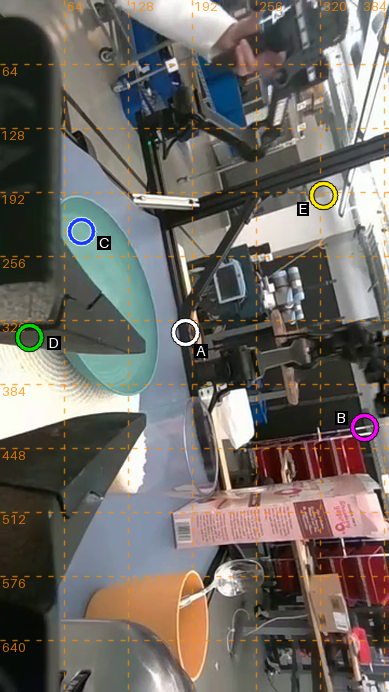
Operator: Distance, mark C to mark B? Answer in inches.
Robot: 172.1 inches
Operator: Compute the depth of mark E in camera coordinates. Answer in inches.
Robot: 213.0 inches
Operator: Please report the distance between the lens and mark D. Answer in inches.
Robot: 2.7 inches
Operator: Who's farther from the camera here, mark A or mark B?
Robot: Mark B
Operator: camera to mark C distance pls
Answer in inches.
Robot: 17.3 inches
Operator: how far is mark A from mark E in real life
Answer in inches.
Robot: 221.3 inches
